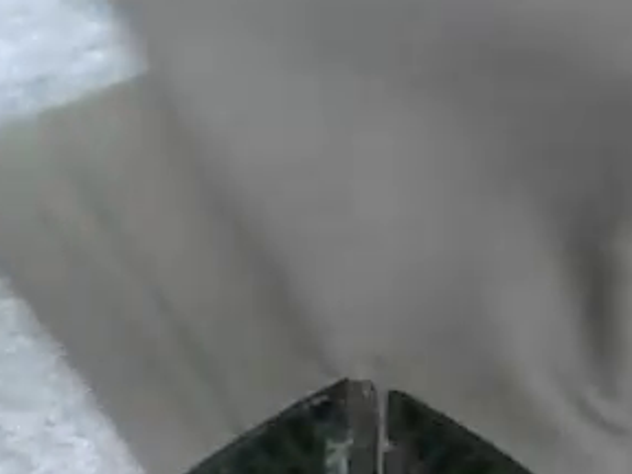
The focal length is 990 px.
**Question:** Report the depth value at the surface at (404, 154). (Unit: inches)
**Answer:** Relative to the camera, the surface at (404, 154) sits at a depth of 5 inches.

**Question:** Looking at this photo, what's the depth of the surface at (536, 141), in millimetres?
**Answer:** From where the picture was taken, the surface at (536, 141) is about 126 millimetres away.

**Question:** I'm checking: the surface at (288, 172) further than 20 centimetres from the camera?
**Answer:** nope

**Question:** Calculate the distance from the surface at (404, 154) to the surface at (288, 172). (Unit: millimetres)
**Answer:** The surface at (404, 154) and the surface at (288, 172) are 16 millimetres apart.

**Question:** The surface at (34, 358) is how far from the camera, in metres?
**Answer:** In camera coordinates, the surface at (34, 358) has a depth of 0.16 metres.

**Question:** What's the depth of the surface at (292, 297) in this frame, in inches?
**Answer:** The depth of the surface at (292, 297) is 6 inches.

